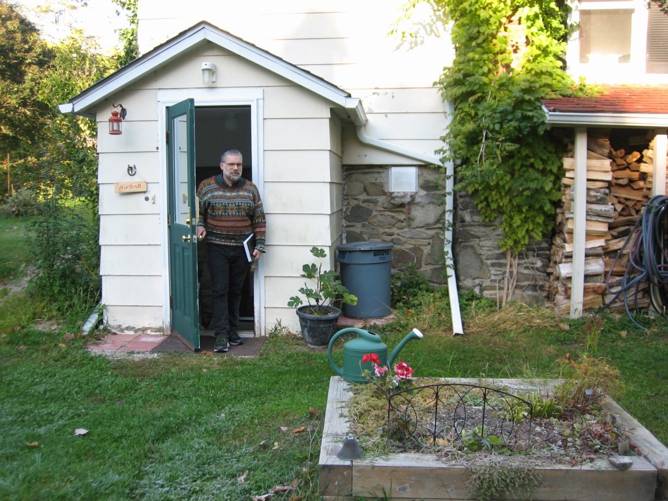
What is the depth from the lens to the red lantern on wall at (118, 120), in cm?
568.4
